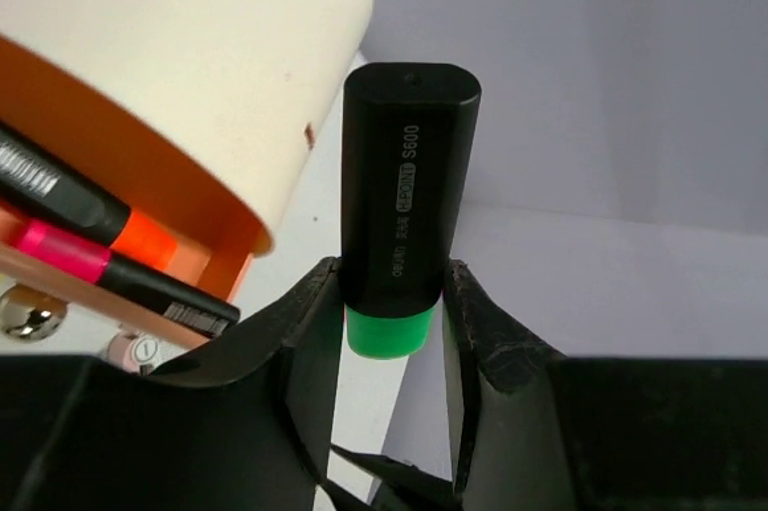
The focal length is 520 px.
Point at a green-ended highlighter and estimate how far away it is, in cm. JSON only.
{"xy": [409, 113], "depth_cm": 9.9}
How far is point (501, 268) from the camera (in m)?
1.024
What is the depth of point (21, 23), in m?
0.157
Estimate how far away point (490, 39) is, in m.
0.650
